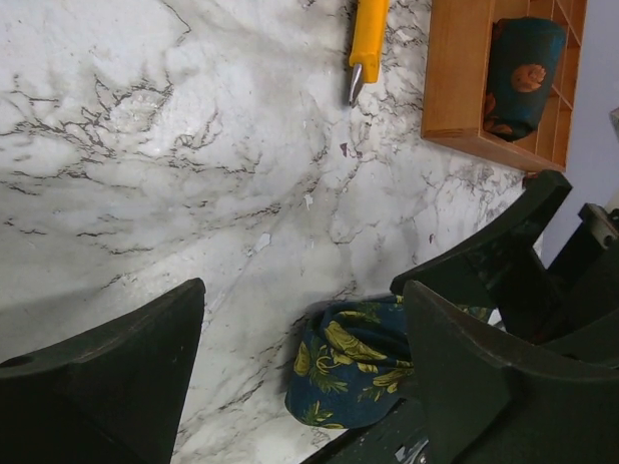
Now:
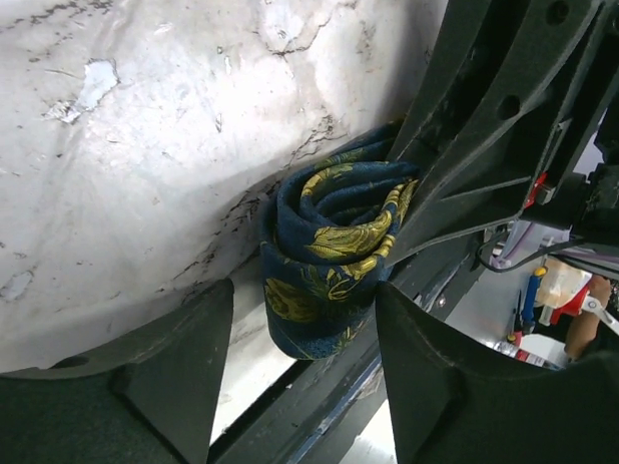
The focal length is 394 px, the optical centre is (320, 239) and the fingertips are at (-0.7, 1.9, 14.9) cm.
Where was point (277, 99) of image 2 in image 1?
[331, 266]
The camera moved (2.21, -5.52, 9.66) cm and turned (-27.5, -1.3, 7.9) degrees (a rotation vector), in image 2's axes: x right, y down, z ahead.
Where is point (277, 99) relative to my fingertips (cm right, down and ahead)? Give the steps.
Same point in image 1: (331, 266)
Lens distortion: small
Without the rotation = (331, 266) rotated by (27.5, 1.3, -7.9) degrees = (331, 65)
Disparity in x = 331 − 277 = 54 px
Pixels from centre = 331 − 320 = 11 px
Depth = (focal length × move right − pixels from centre × move ahead) / disparity = (394 × 2.21 − 11 × 9.66) / 54 = (870.74 − 106.26) / 54 = 764.48 / 54 = 14.2 cm
Right of the camera = (x − centre x) × depth / focal length = (277 − 320) × 14.2 / 394 = -1.5 cm
Down from the camera = (y − centre y) × depth / focal length = (99 − 239) × 14.2 / 394 = -5.0 cm
From the fingertips = (right, down, depth) − fingertips = (-1.5, -5.0, 14.2) − (-0.7, 1.9, 14.9) = (-0.8, -6.9, -0.7) cm
Would the fingertips close on that exact spot? no
